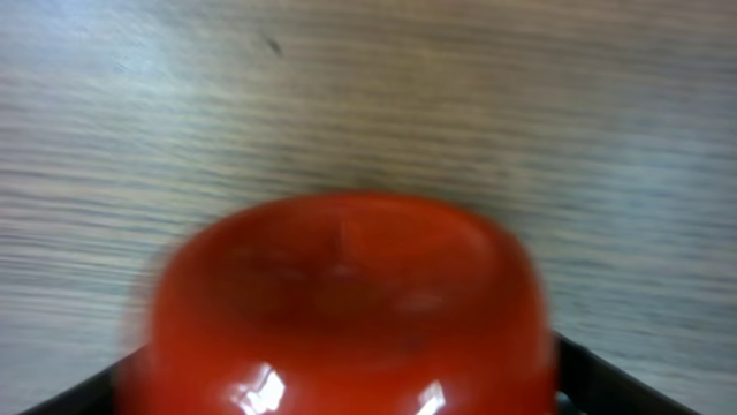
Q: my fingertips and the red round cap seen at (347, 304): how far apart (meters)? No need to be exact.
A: 0.02 meters
